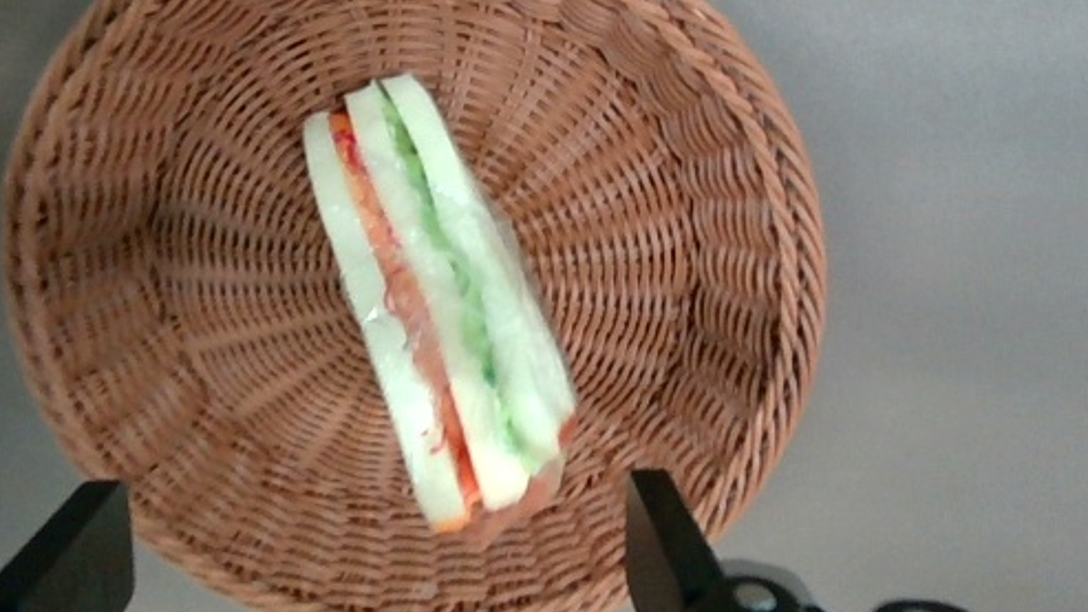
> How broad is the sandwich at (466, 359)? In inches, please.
2.1
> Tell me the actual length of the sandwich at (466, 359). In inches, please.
6.0
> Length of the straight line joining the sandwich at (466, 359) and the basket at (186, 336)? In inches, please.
6.4
